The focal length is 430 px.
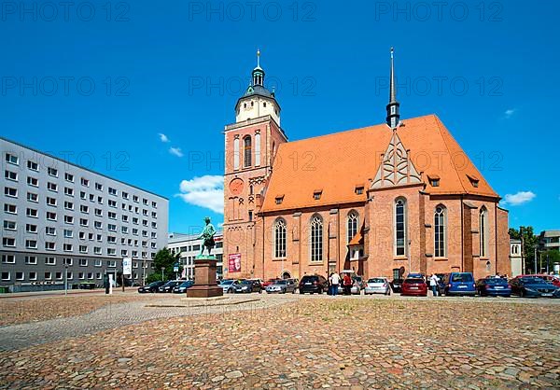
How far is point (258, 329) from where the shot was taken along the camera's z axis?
34.9 ft

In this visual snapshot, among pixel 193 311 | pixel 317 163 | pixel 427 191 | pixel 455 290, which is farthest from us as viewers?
pixel 317 163

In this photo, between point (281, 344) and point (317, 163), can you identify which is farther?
point (317, 163)

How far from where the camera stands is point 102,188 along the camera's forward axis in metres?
69.5

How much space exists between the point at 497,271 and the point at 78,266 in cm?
5430

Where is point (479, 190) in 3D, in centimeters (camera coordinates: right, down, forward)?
(1929, -41, 4172)

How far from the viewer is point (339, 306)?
17203 millimetres

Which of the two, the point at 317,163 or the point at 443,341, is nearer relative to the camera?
the point at 443,341

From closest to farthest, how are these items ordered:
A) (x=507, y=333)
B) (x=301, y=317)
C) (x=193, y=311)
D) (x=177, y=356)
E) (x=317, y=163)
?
1. (x=177, y=356)
2. (x=507, y=333)
3. (x=301, y=317)
4. (x=193, y=311)
5. (x=317, y=163)

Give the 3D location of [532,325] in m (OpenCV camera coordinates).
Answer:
(6.44, 3.32, 10.98)

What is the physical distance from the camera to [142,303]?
2117 cm

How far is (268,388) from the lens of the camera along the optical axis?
5.73m

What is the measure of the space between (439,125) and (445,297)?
1026 inches

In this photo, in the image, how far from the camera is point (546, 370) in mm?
6270

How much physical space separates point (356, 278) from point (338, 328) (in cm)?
2845

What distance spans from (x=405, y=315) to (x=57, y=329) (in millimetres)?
10165

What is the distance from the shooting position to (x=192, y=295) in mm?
20625

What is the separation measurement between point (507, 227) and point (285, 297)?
28.3 m

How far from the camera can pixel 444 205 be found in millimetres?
40781

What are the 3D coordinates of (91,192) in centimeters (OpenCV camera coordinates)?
(-2927, -36, 6706)

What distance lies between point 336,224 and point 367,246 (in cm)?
560

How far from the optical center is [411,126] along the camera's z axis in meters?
48.2

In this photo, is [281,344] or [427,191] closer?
[281,344]
